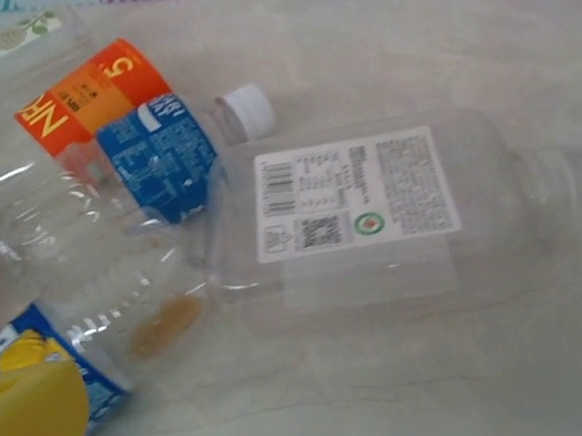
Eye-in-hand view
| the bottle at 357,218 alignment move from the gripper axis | 1cm to the right / 3cm down |
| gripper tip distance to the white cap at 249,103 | 21cm |
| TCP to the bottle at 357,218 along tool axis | 12cm |
